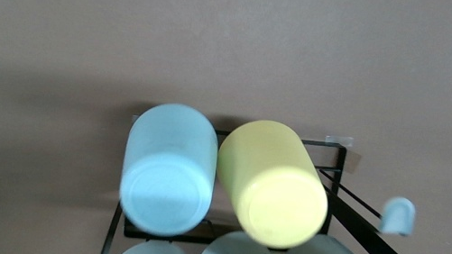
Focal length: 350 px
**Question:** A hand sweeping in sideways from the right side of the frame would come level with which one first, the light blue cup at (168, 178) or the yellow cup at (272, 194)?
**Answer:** the yellow cup

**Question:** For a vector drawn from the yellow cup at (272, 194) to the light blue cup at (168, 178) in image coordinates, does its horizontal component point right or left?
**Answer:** left

